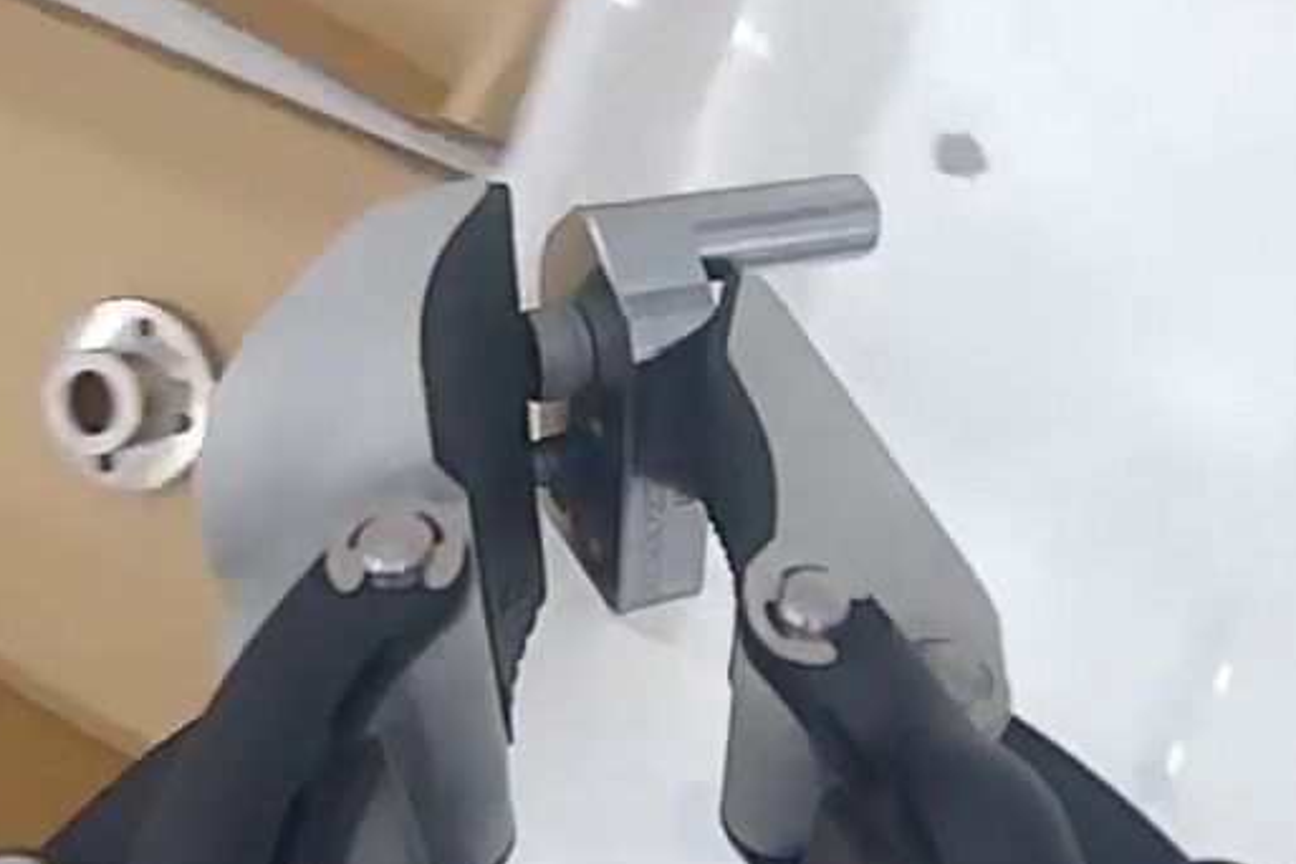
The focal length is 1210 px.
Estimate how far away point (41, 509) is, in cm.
36.1
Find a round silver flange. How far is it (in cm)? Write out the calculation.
Position in the image: (132, 382)
Opposite edges: (110, 485), (144, 299)
Apparent size = √((144 - 110)² + (485 - 299)²) = 189 px
Real size ≈ 5.6 cm
Depth = focal length · real size / apparent size = 1210 · 5.6 / 189 = 35.9 cm
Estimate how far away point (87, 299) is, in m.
0.352
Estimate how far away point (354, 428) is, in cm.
10.9
